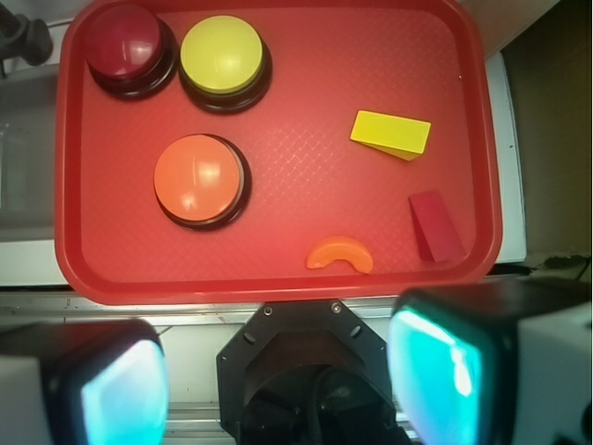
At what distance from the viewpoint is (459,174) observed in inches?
11.72

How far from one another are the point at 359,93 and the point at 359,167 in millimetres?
75

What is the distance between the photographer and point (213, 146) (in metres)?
0.262

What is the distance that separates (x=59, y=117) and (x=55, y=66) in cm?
7.6

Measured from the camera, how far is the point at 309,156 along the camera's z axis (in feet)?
0.971

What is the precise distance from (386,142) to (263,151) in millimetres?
118

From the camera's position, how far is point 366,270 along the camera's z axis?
0.927 feet

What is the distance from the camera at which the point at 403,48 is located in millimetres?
303

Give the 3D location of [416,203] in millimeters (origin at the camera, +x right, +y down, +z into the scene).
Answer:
(129, -22, 289)

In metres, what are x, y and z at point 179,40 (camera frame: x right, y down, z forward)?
(-0.103, -0.188, 0.297)

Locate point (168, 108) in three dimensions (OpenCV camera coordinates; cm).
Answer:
(-11.2, -11.7, 29.6)

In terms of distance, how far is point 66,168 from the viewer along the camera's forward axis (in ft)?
0.922

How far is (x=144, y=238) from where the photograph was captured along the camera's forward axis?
290mm

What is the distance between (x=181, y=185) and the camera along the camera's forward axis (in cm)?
26.0

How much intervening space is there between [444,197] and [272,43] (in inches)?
9.05

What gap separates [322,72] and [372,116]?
67mm

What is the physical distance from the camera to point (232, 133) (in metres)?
0.296

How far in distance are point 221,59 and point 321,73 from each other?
0.322 feet
